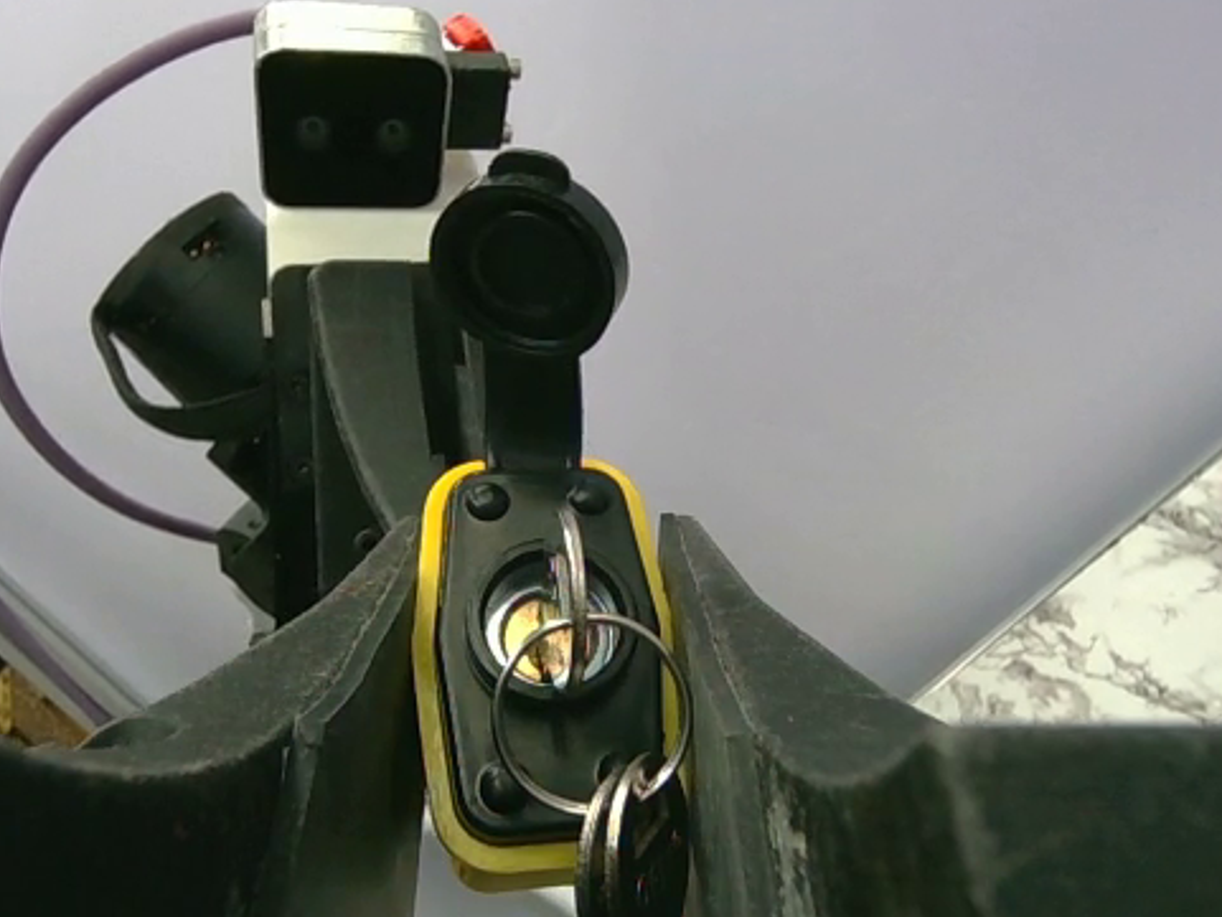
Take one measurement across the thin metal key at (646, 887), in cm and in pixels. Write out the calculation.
Actual size ≈ 1.1 cm
Opposite edges: (577, 888), (684, 887)
Apparent size = √((684 − 577)² + (888 − 887)²) = 107 px
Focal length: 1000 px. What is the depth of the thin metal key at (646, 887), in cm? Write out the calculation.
Distance from the camera = focal length × actual size ÷ apparent size = 1000 × 1.1 ÷ 107 = 10.3 cm
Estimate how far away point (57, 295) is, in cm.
60.8
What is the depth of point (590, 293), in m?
0.130
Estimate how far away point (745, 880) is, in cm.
7.6
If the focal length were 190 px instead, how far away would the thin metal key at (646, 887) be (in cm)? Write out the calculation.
Distance from the camera = focal length × actual size ÷ apparent size = 190 × 1.1 ÷ 107 = 2.0 cm
